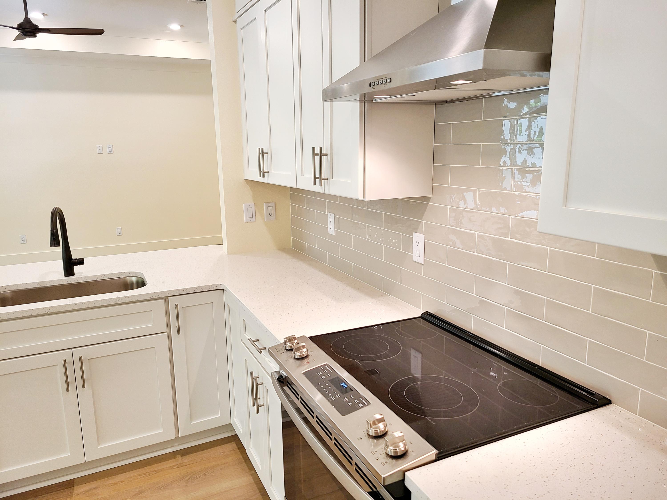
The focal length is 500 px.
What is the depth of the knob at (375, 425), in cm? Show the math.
Edge pixels: (377, 413), (377, 436)
Physical span: about 5.4 cm
Span in pixels = 436 - 413 = 23 px
Distance from the camera = focal length * physical span / span in pixels = 500 * 5.4 / 23 = 117.4 cm
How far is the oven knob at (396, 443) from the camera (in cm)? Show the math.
Edge pixels: (396, 431), (396, 456)
Physical span: about 5.5 cm
Span in pixels = 456 - 431 = 25 px
Distance from the camera = focal length * physical span / span in pixels = 500 * 5.5 / 25 = 110.0 cm
